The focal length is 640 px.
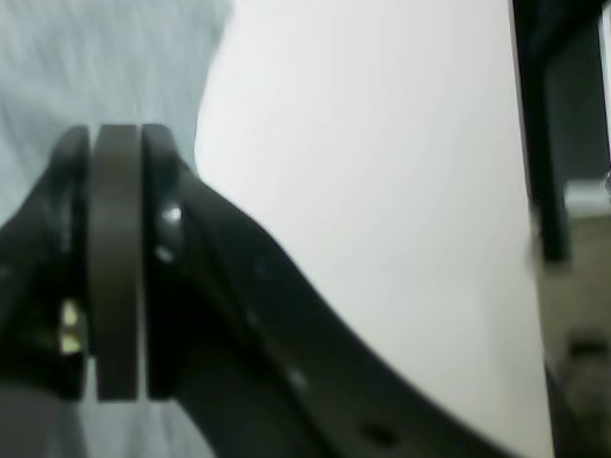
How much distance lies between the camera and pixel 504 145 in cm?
33.3

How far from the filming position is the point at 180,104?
0.236 meters

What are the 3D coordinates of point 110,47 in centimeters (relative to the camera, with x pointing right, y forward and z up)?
(-7.0, 22.0, 6.5)

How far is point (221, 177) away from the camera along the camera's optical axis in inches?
9.66

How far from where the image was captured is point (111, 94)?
21.8 cm

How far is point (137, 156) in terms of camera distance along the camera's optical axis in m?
0.100

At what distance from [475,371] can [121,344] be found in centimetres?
24.7

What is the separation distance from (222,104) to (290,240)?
0.199 ft

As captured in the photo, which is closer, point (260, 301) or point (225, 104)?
point (260, 301)

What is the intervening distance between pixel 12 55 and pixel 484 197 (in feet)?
0.726

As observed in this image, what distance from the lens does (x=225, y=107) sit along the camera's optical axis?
24.9 cm

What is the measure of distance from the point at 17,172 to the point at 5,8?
5.5cm

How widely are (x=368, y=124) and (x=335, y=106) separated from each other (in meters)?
0.018

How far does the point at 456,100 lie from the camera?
0.318 m

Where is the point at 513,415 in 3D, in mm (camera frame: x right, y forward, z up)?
(92, 326, -86)

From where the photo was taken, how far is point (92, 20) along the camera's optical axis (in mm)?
216

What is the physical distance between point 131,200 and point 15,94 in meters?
0.132

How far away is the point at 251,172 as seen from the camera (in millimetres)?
254

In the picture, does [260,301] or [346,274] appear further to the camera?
[346,274]

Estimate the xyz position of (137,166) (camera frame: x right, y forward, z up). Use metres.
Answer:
(-0.026, 0.098, 0.010)

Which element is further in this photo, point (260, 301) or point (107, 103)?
point (107, 103)
